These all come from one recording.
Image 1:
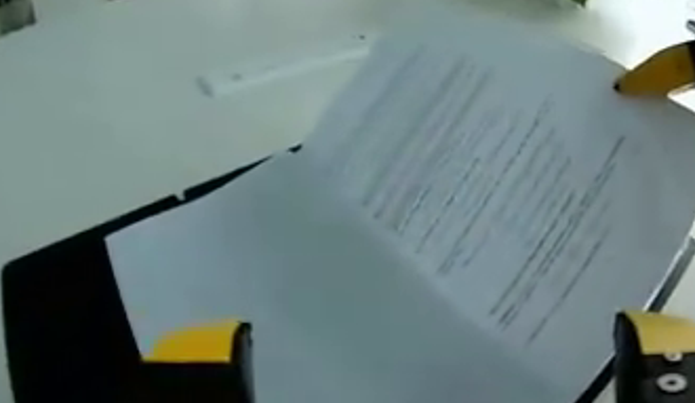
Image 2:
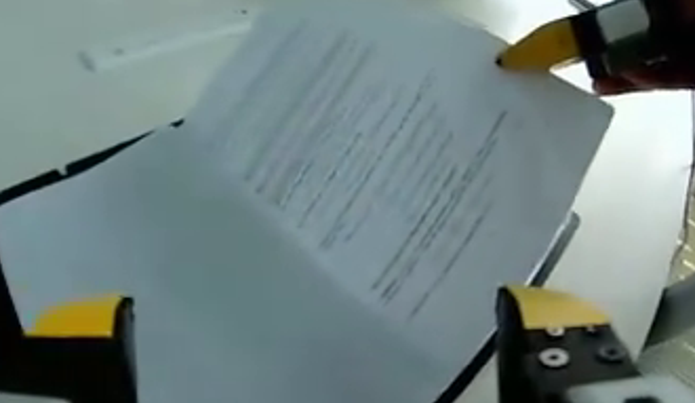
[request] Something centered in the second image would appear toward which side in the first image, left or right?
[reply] right
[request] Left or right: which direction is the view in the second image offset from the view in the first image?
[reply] right
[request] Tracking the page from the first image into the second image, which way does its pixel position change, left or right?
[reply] left
